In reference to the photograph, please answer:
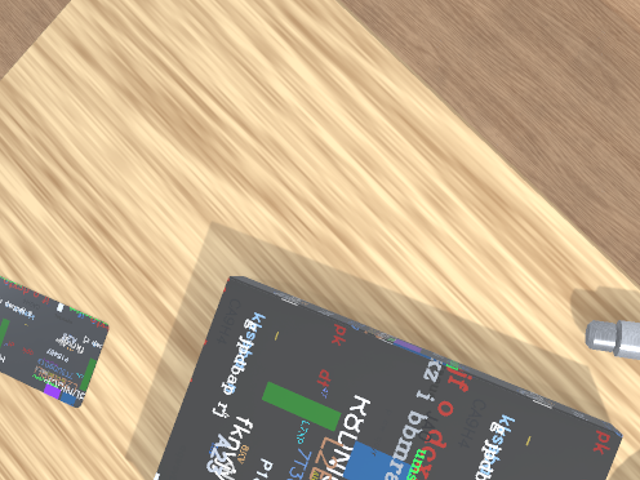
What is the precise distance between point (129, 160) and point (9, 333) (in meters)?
0.130

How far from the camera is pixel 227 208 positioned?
0.375 metres

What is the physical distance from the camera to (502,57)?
94.3 centimetres

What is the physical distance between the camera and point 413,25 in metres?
0.974

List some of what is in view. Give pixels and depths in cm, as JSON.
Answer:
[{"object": "plug", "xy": [630, 340], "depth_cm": 30.7}, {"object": "card", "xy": [36, 340], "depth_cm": 39.5}, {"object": "book", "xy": [376, 427], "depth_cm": 32.4}]

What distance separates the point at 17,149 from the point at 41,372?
0.138 metres

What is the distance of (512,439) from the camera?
0.309 m

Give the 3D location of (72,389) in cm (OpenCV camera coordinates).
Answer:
(-14.7, 8.9, 38.8)

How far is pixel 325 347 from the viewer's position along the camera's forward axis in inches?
13.06

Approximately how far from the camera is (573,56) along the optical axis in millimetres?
922

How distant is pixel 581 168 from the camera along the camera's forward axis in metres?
0.910

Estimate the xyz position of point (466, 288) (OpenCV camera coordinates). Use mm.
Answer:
(77, 26, 343)

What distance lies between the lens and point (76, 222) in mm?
395

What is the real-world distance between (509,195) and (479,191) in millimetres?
15
